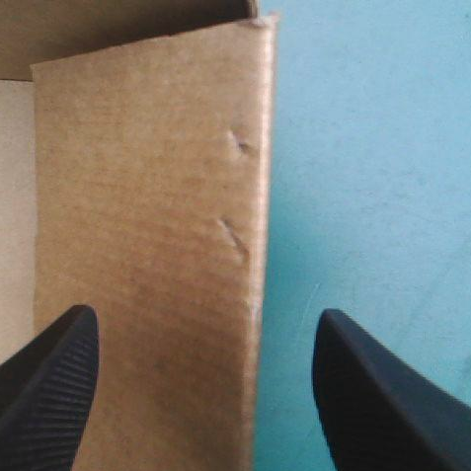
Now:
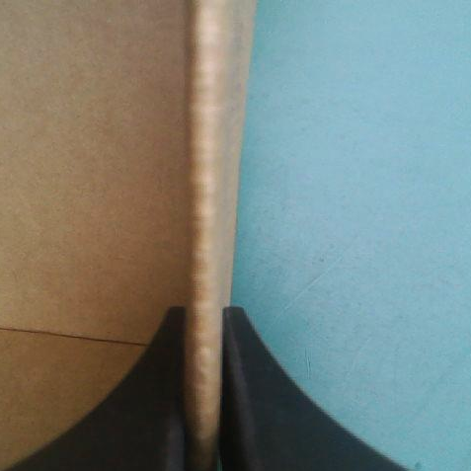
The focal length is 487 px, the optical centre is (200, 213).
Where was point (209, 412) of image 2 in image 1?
moved
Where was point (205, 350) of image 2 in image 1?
moved
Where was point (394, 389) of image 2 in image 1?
hidden
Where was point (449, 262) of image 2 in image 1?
[402, 168]
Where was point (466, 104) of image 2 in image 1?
out of view
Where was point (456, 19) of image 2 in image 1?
out of view
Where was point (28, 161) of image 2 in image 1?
out of view
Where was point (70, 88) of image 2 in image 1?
out of view
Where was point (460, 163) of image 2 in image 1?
[401, 27]
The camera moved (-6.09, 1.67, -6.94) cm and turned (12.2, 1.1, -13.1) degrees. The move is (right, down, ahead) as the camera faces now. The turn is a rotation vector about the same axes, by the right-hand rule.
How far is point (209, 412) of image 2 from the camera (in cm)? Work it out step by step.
In image 1: it moved, so can't triangulate
Depth ≈ 8.8 cm
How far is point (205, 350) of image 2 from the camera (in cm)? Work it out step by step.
In image 1: it moved, so can't triangulate
Depth ≈ 8.6 cm
